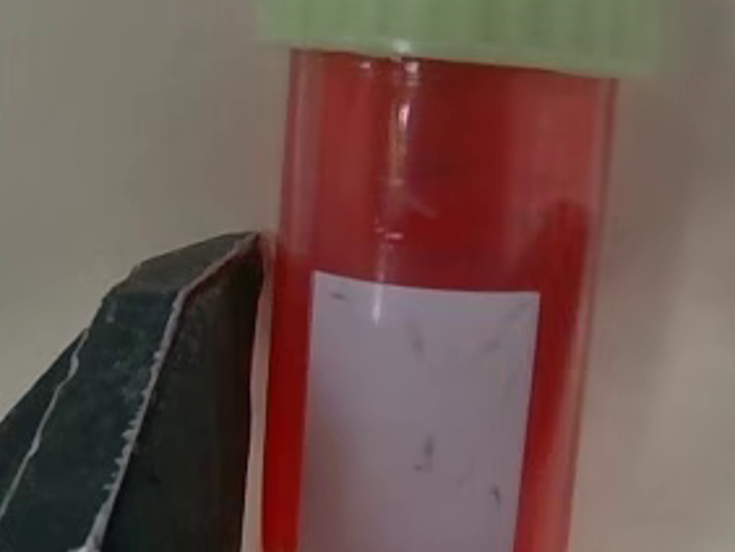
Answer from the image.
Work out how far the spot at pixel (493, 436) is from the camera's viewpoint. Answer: 86 mm
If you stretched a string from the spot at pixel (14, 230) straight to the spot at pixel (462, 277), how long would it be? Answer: 55 mm
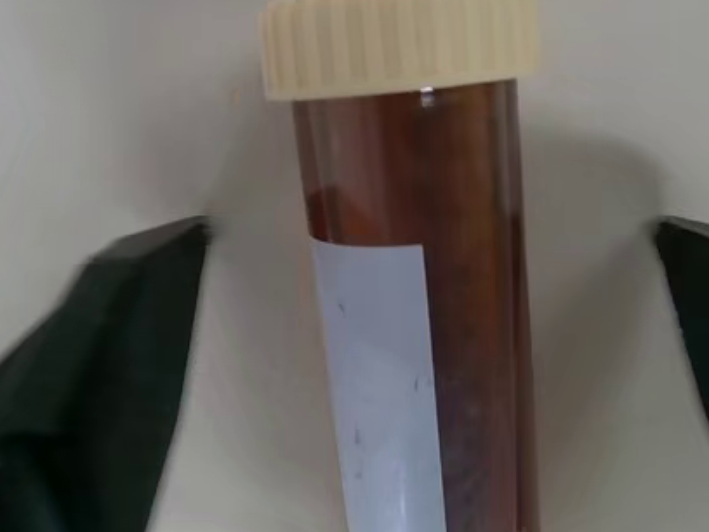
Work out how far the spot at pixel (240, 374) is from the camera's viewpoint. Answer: 104 mm
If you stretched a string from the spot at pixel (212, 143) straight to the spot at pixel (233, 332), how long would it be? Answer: 28 mm
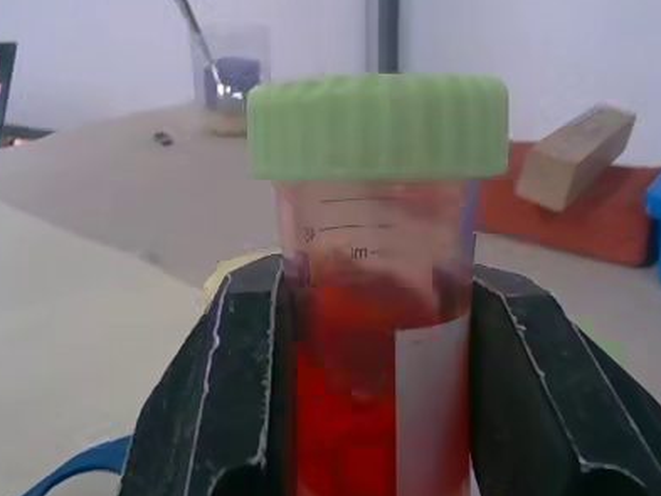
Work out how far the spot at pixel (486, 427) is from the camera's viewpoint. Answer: 80 mm
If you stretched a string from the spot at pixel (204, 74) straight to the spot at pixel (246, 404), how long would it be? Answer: 731 mm
